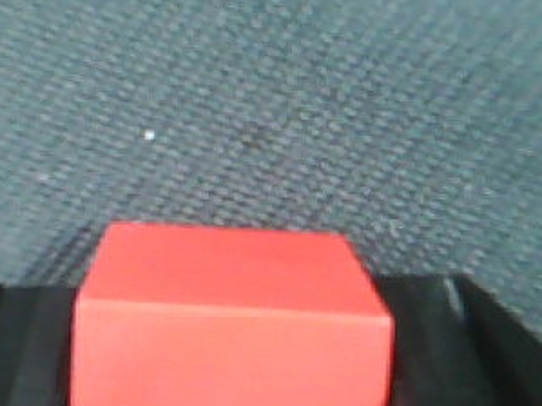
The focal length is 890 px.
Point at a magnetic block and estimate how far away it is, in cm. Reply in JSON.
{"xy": [232, 347], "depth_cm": 9.8}
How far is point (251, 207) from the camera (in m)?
0.128
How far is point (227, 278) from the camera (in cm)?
10.8
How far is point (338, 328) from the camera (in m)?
0.098
